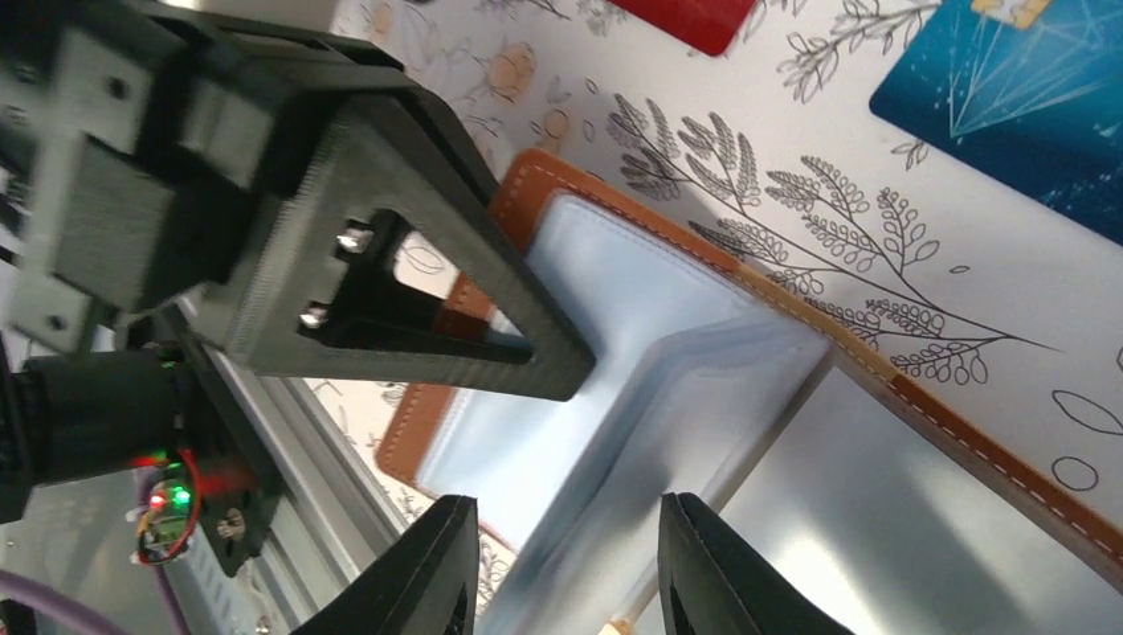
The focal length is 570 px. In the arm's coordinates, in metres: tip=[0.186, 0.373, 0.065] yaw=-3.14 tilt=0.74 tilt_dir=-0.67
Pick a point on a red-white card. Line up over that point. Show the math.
Red-white card: at (699, 27)
Spot straight below the gripper: (622, 501)
Offset right in the image ≈ -0.001 m
Offset up in the image ≈ 0.105 m
Image right, in the arm's axes = (cos(yaw), sin(yaw)) = (cos(-3.14), sin(-3.14)) = (-1.000, -0.002)
Image up, in the arm's axes = (-sin(yaw), cos(yaw)) = (0.002, -1.000)
Move = offset right × image right + offset up × image up = -0.001 × (-1.000, -0.002) + 0.105 × (0.002, -1.000) = (0.001, -0.105) m
New position = tip + move = (0.186, 0.373) + (0.001, -0.105) = (0.187, 0.268) m
Distance to move = √(0.001² + (-0.105)²) = 0.105 m
Lined up before moving (within 0.02 m)? 0.105 ≥ 0.02, so no
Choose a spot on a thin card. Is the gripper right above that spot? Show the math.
Thin card: at (1000, 89)
Spot straight below the gripper: (622, 501)
Offset right in the image ≈ 0.058 m
Offset up in the image ≈ 0.076 m
Image right, in the arm's axes = (cos(yaw), sin(yaw)) = (cos(-3.14), sin(-3.14)) = (-1.000, -0.002)
Image up, in the arm's axes = (-sin(yaw), cos(yaw)) = (0.002, -1.000)
Move = offset right × image right + offset up × image up = 0.058 × (-1.000, -0.002) + 0.076 × (0.002, -1.000) = (-0.058, -0.076) m
New position = tip + move = (0.186, 0.373) + (-0.058, -0.076) = (0.128, 0.297) m
Distance to move = √((-0.058)² + (-0.076)²) = 0.096 m
Lined up (within 0.02 m)? 0.096 ≥ 0.02, so no
